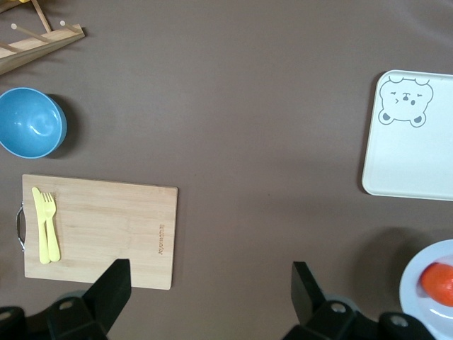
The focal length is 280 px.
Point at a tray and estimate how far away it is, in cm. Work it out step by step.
Pixel: (409, 155)
Edges: (407, 197), (415, 72)
Size in pixels = √((415 - 407)² + (197 - 72)²) = 125 px
Real size ≈ 27.0 cm
Depth = focal length · real size / size in pixels = 280 · 27.0 / 125 = 60.5 cm
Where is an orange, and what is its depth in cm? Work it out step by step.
Pixel: (436, 278)
Edges: (436, 263), (436, 300)
Size in pixels = 300 - 263 = 37 px
Real size ≈ 7.8 cm
Depth = focal length · real size / size in pixels = 280 · 7.8 / 37 = 59.0 cm
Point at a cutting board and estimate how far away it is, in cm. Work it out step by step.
Pixel: (106, 221)
Edges: (26, 225), (173, 238)
Size in pixels = √((173 - 26)² + (238 - 225)²) = 148 px
Real size ≈ 32.3 cm
Depth = focal length · real size / size in pixels = 280 · 32.3 / 148 = 61.1 cm
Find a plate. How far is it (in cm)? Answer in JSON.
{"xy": [436, 315], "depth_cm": 63.1}
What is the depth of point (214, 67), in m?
0.566
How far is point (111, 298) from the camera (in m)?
0.126
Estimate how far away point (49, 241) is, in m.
0.594
